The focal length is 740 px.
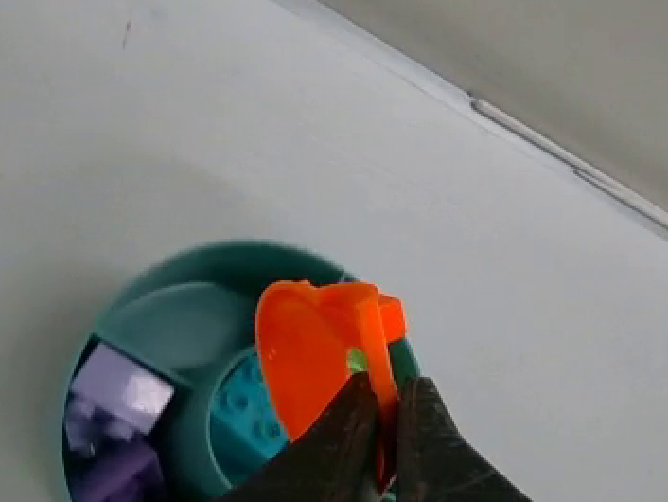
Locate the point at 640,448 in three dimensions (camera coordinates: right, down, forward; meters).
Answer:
(0.218, 0.140, 0.498)

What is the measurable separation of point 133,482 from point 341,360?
164 mm

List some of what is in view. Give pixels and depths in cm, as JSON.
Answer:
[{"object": "thin orange lego", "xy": [315, 357], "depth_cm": 15.4}, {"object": "bowl", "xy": [167, 313], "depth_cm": 34.0}]

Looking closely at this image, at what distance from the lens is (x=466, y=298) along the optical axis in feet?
1.509

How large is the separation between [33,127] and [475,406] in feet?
0.930

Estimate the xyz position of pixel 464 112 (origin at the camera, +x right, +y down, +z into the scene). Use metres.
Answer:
(0.090, -0.094, 0.507)

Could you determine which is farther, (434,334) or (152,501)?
(434,334)

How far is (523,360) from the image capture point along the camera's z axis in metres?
0.469

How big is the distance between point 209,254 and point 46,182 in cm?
11.3

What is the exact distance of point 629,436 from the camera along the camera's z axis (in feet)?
1.623

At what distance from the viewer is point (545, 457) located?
45.8cm

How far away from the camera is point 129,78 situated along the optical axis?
39.8cm

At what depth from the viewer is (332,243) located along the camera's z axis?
16.82 inches

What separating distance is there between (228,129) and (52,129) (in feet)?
0.288

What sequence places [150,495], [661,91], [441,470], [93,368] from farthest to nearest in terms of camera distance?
[661,91] > [150,495] > [93,368] > [441,470]

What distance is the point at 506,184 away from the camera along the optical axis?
0.498 metres

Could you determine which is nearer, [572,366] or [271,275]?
[271,275]

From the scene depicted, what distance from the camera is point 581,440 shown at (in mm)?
475
